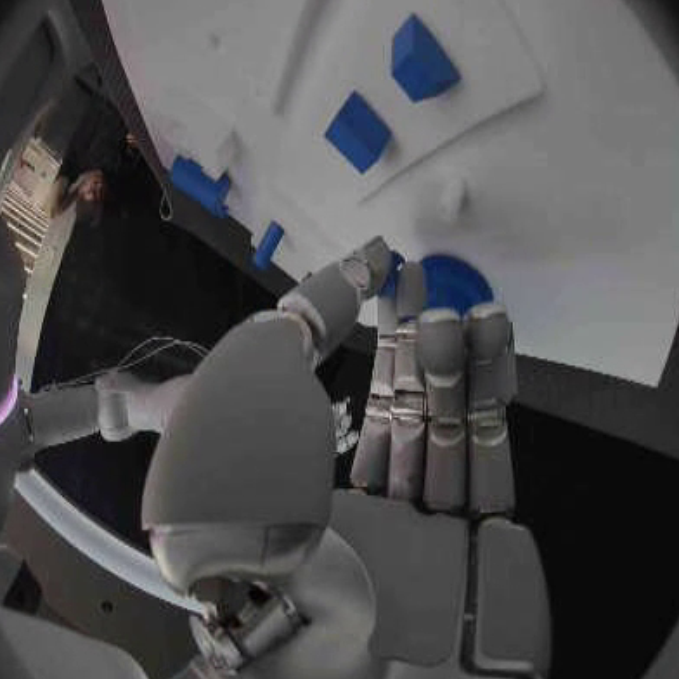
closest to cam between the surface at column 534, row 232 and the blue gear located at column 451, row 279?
surface at column 534, row 232
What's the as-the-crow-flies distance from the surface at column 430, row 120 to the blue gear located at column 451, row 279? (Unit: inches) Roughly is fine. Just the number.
3
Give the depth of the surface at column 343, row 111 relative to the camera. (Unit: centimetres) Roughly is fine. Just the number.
7
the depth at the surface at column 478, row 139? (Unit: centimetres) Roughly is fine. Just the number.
7
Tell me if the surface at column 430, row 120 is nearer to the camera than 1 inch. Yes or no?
no
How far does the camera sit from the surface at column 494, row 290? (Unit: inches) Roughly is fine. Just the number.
5
